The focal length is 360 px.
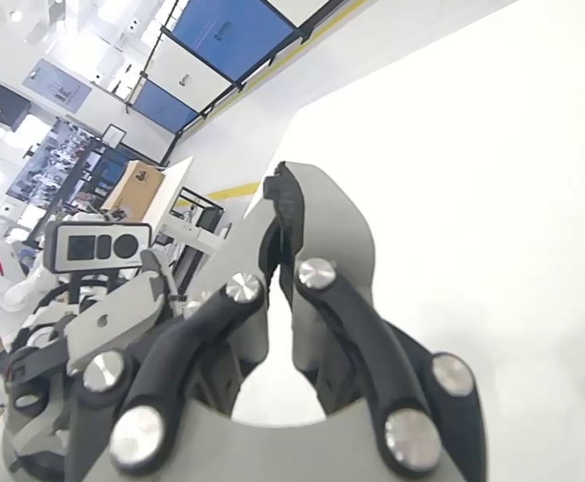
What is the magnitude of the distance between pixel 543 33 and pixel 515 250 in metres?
0.21

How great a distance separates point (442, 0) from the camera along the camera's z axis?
1646 mm

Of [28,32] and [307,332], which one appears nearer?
[307,332]

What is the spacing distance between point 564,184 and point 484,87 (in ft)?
0.47

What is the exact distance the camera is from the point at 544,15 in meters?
0.29

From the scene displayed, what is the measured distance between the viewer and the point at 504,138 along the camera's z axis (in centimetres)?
28.5

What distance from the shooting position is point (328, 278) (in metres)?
0.09

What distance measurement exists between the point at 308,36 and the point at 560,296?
3421 millimetres

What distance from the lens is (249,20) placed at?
306.1 centimetres

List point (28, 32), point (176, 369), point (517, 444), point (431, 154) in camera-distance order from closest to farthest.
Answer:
point (176, 369)
point (517, 444)
point (431, 154)
point (28, 32)

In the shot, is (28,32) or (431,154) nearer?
(431,154)

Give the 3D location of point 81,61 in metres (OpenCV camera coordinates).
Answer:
(-3.018, -2.604, 4.857)

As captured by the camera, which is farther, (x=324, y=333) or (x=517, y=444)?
(x=517, y=444)

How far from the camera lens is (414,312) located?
0.989 ft

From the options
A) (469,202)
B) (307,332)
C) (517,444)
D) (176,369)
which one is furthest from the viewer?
(469,202)

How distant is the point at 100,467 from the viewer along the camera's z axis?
2.50 inches

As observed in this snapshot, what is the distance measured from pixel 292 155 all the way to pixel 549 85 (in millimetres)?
421

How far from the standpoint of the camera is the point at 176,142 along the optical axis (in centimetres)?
530.2

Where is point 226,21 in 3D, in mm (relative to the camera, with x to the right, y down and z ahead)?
(-637, -2136, 3151)

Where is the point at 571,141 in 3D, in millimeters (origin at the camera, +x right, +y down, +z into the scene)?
(206, -74, 239)

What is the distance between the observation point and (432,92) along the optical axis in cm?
38.0

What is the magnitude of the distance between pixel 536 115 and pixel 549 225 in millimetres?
101

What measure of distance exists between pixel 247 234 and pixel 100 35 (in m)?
6.26
